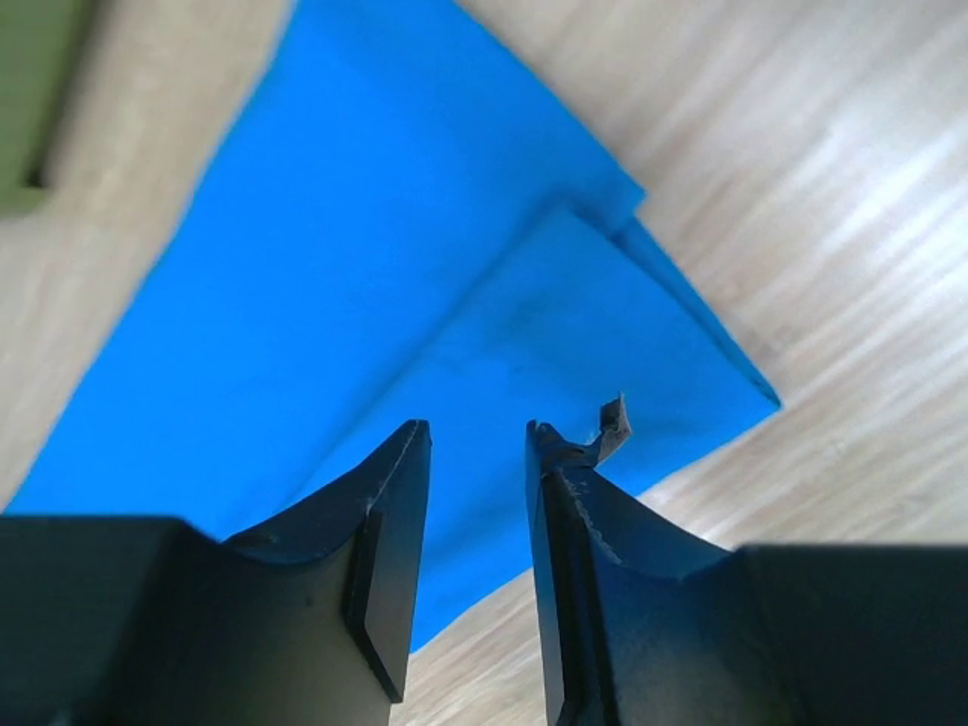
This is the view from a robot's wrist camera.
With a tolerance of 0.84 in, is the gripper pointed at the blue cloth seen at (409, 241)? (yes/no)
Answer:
No.
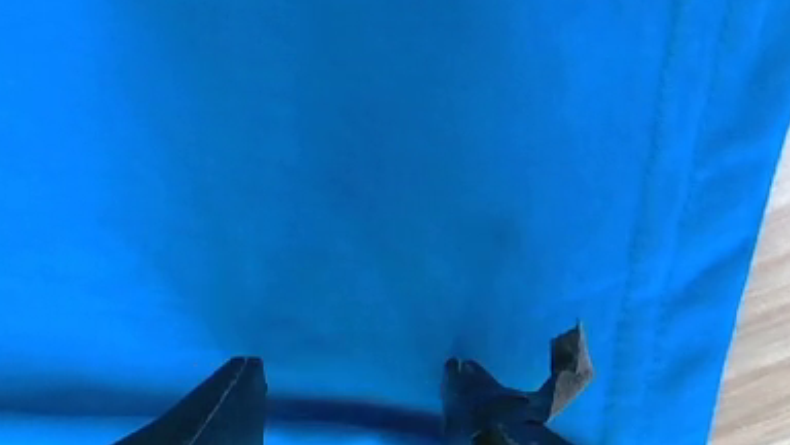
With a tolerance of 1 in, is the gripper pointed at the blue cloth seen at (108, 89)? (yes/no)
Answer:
No.
